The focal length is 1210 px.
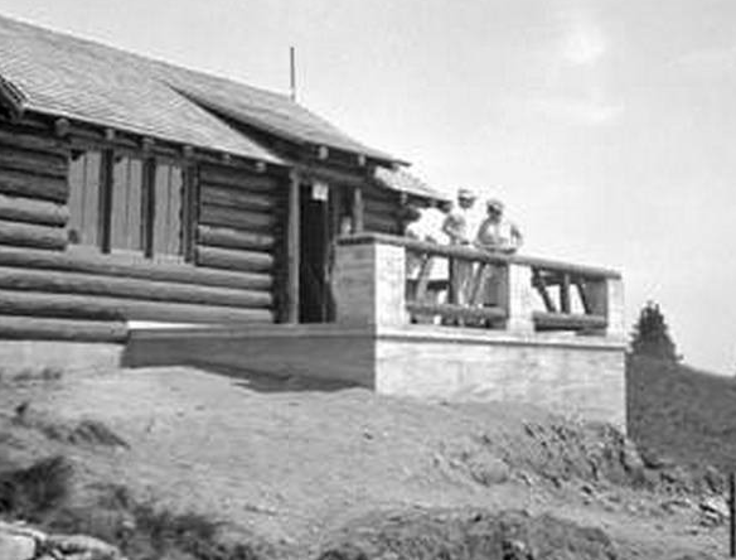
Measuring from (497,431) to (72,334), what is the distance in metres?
6.43

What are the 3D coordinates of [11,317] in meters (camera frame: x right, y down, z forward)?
(-4.99, 0.52, 16.93)

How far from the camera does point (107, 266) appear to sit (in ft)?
59.8

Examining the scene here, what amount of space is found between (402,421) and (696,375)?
2857cm

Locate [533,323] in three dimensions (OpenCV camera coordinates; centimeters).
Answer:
(259, 68, 1901)

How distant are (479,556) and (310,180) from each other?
1228cm

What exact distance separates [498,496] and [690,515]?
3.15 metres

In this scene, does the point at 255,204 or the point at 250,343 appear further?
the point at 255,204

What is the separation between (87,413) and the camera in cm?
1347

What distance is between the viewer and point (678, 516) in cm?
1502

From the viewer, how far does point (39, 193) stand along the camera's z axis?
1735 centimetres

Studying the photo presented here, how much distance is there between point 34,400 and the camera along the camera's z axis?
45.9 feet

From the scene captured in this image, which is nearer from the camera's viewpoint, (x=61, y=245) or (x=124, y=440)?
(x=124, y=440)

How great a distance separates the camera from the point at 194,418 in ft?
44.8

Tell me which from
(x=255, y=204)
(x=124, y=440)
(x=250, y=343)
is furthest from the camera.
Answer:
(x=255, y=204)

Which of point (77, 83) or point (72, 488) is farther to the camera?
point (77, 83)

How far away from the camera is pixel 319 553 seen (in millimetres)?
9854

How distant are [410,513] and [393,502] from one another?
2.30 ft

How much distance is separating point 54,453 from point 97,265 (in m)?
7.32

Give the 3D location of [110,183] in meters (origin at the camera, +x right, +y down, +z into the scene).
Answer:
(-3.94, -1.47, 18.42)

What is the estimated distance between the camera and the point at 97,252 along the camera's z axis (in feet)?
59.9

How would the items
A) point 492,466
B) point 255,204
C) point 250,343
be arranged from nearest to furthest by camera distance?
1. point 492,466
2. point 250,343
3. point 255,204

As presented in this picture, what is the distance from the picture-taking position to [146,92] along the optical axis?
68.1ft
